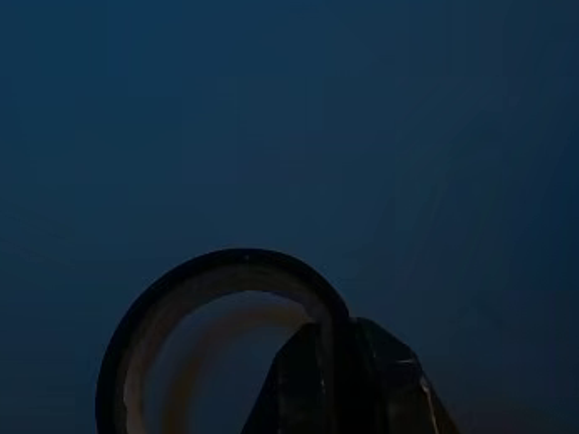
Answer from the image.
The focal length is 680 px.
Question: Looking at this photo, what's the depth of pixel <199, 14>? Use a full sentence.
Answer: Relative to the camera, pixel <199, 14> sits at a depth of 0.135 m.

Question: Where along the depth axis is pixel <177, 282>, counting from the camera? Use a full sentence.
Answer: The camera's distance to pixel <177, 282> comes out to 0.107 m.

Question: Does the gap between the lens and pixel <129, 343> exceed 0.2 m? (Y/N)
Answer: N

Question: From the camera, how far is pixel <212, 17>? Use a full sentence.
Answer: The range from the camera to pixel <212, 17> is 0.135 m.

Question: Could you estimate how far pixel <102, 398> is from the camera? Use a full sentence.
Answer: The camera sees pixel <102, 398> at a depth of 0.100 m.

